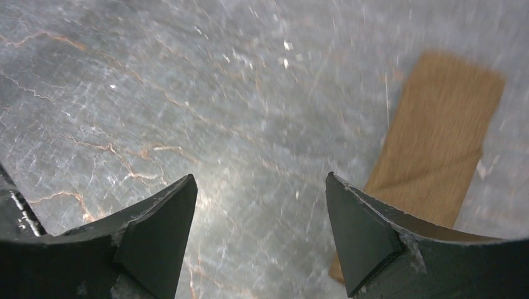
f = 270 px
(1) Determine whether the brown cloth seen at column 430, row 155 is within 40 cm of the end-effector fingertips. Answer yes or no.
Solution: Yes
